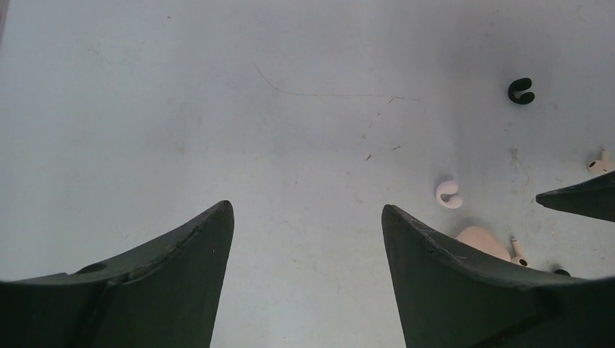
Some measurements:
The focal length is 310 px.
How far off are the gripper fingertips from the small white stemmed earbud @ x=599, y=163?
About 351 mm
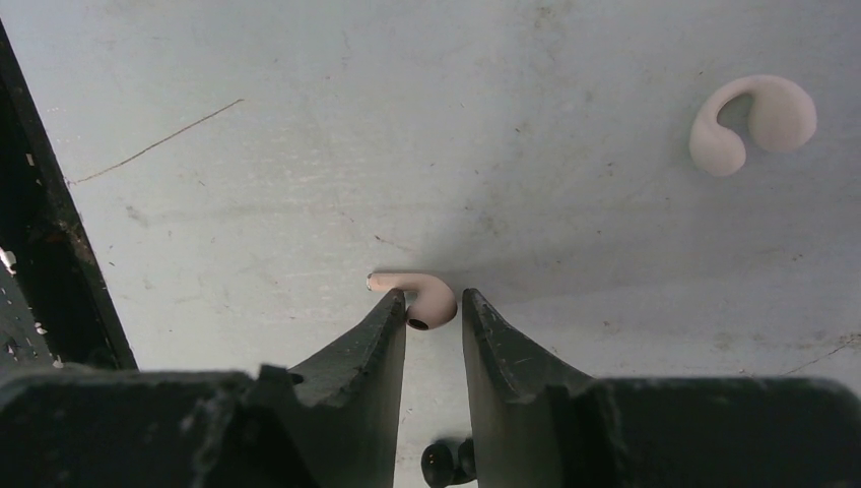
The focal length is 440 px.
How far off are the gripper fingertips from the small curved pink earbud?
About 2 mm
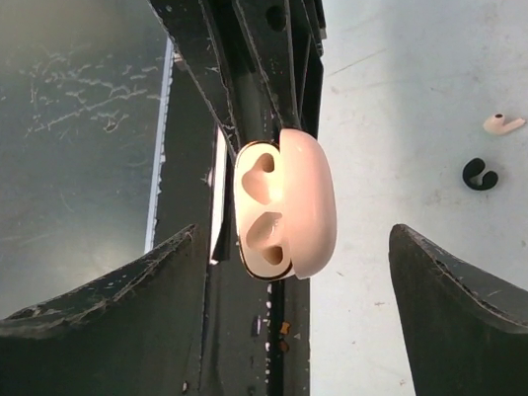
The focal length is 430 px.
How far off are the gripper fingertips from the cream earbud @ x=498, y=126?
About 257 mm
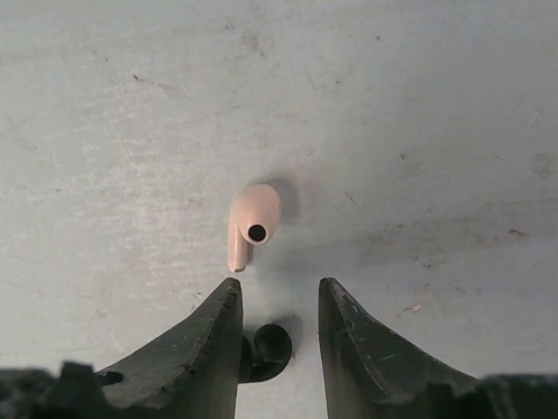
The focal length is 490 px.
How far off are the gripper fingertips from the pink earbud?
About 23 mm
